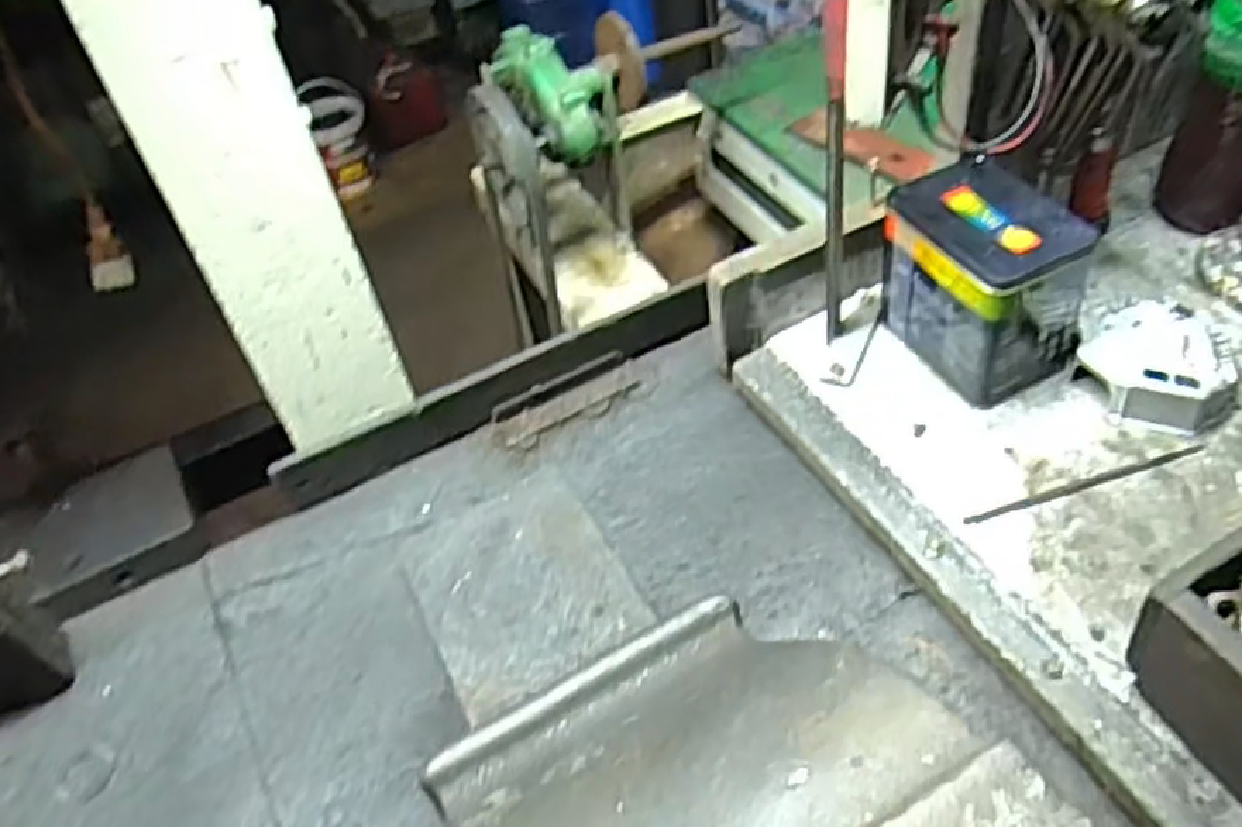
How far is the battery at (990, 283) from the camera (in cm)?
71.9
